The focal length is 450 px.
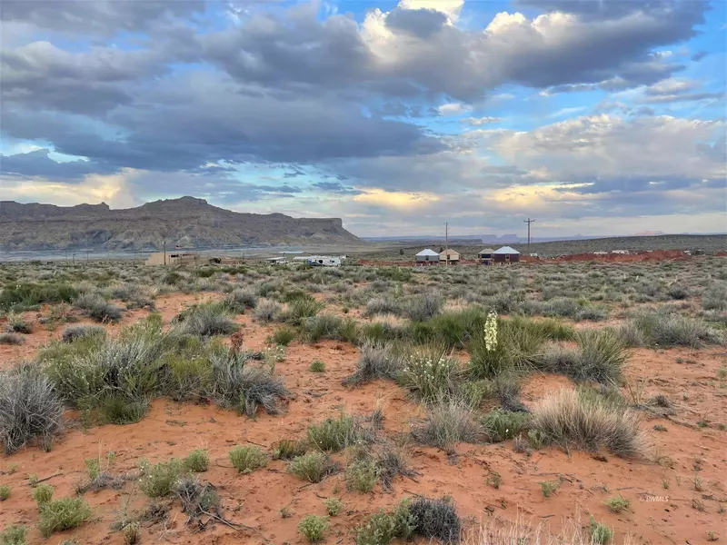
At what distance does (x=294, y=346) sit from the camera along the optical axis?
9602 millimetres

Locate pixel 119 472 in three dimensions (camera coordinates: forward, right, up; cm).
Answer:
(412, -222, -182)

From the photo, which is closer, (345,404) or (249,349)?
(345,404)

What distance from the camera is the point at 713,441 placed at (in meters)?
5.07

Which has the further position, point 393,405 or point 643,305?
point 643,305

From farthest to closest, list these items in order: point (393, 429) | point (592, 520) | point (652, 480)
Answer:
1. point (393, 429)
2. point (652, 480)
3. point (592, 520)

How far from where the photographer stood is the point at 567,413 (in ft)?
15.6

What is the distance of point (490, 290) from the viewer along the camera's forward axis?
19.1 m

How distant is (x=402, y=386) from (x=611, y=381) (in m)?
3.27

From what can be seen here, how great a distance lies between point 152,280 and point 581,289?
832 inches

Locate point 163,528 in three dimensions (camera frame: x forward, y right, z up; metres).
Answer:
(3.30, -1.46, -1.86)

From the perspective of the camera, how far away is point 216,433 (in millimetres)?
5090

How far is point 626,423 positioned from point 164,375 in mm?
5632

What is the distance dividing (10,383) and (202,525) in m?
3.18

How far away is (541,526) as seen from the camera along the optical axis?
3.11 m

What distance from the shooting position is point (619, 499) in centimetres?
361

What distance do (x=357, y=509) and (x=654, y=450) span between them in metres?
3.21

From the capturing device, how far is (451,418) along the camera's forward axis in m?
4.77

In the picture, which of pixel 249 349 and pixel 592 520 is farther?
pixel 249 349

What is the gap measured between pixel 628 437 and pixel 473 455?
5.29 ft

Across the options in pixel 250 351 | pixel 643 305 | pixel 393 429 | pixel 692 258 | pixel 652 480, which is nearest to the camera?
pixel 652 480

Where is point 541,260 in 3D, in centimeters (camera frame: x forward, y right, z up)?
(5741, 2250, 155)

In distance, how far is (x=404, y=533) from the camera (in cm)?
315
